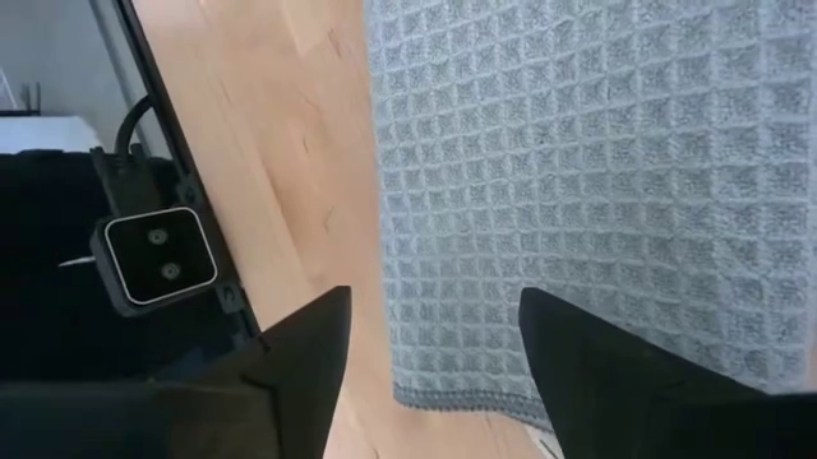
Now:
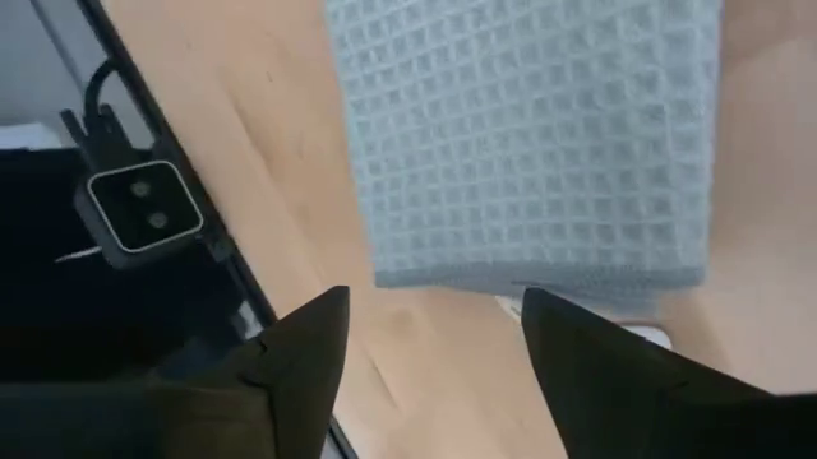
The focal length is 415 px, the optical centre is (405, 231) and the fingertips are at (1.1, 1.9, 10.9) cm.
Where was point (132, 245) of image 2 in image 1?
[139, 296]
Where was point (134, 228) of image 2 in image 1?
[145, 278]
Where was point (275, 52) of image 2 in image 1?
[314, 123]
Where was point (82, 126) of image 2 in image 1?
[110, 165]
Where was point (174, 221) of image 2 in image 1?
[186, 272]
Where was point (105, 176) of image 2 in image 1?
[124, 221]
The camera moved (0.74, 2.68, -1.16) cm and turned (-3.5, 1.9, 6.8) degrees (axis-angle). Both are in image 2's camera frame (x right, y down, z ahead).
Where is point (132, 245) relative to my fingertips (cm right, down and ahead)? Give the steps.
In image 1: (139, 296)
Lens distortion: small
Corrected for the turn = (139, 296) rotated by (3.5, -1.9, -6.8) degrees = (130, 304)
Parallax in y = 304 - 245 = 59 px
Pixels from centre = 304 - 231 = 73 px
Depth = (focal length · move down - pixels from centre · move ahead) / parallax = (415 · 2.68 - 73 · (-1.16)) / 59 = (1112.2 - (-84.68)) / 59 = 1196.88 / 59 = 20.3 cm
Right of the camera = (x - centre x) · depth / focal length = (132 - 405) · 20.3 / 415 = -13.4 cm
Down from the camera = (y - centre y) · depth / focal length = (245 - 231) · 20.3 / 415 = 0.7 cm
Offset = (right, down, depth) - fingertips = (-13.4, 0.7, 20.3) - (1.1, 1.9, 10.9) = (-14.5, -1.2, 9.4) cm
Between the fingers? no
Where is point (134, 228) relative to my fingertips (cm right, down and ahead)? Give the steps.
In image 1: (145, 278)
Lens distortion: small
Corrected for the turn = (145, 278) rotated by (3.5, -1.9, -6.8) degrees = (134, 285)
Parallax in y = 285 - 228 = 57 px
Pixels from centre = 285 - 231 = 54 px
Depth = (focal length · move down - pixels from centre · move ahead) / parallax = (415 · 2.68 - 54 · (-1.16)) / 57 = (1112.2 - (-62.64)) / 57 = 1174.84 / 57 = 20.6 cm
Right of the camera = (x - centre x) · depth / focal length = (134 - 405) · 20.6 / 415 = -13.5 cm
Down from the camera = (y - centre y) · depth / focal length = (228 - 231) · 20.6 / 415 = -0.1 cm
Offset = (right, down, depth) - fingertips = (-13.5, -0.1, 20.6) - (1.1, 1.9, 10.9) = (-14.6, -2.0, 9.7) cm
Between the fingers? no
